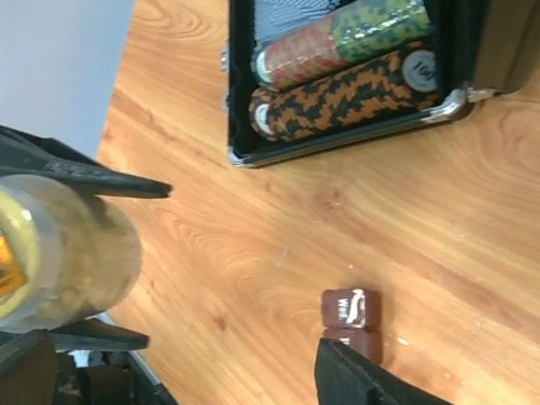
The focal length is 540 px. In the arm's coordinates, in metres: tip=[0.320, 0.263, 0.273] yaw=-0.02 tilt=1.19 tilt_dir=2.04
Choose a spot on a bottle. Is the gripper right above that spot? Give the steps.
Bottle: at (16, 250)
Where the gripper would land: (535, 332)
Gap right in the picture ≈ -0.015 m
Gap up in the picture ≈ 0.024 m
Picture right, in the arm's axes = (cos(yaw), sin(yaw)) = (cos(-0.02), sin(-0.02)) = (1.000, -0.020)
Picture up, in the arm's axes = (-sin(yaw), cos(yaw)) = (0.020, 1.000)
Move = gap right · picture right + gap up · picture up = -0.015 · (1.000, -0.020) + 0.024 · (0.020, 1.000) = (-0.015, 0.024) m
Target = tip + move = (0.320, 0.263) + (-0.015, 0.024) = (0.305, 0.287) m
Distance to move = √((-0.015)² + 0.024²) = 0.028 m
Lined up (within 0.02 m)? 0.028 ≥ 0.02, so no
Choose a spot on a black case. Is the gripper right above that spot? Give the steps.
Black case: at (495, 16)
Where the gripper would land: (535, 332)
Gap right in the picture ≈ 0.010 m (measured in the arm's xy plane; from this camera angle, the point appears left of the landing spot)
Gap up in the picture ≈ 0.169 m
Picture right, in the arm's axes = (cos(yaw), sin(yaw)) = (cos(-0.02), sin(-0.02)) = (1.000, -0.020)
Picture up, in the arm's axes = (-sin(yaw), cos(yaw)) = (0.020, 1.000)
Move = gap right · picture right + gap up · picture up = 0.010 · (1.000, -0.020) + 0.169 · (0.020, 1.000) = (0.013, 0.169) m
Target = tip + move = (0.320, 0.263) + (0.013, 0.169) = (0.333, 0.432) m
Distance to move = √(0.013² + 0.169²) = 0.169 m
Lined up (within 0.02 m)? 0.169 ≥ 0.02, so no
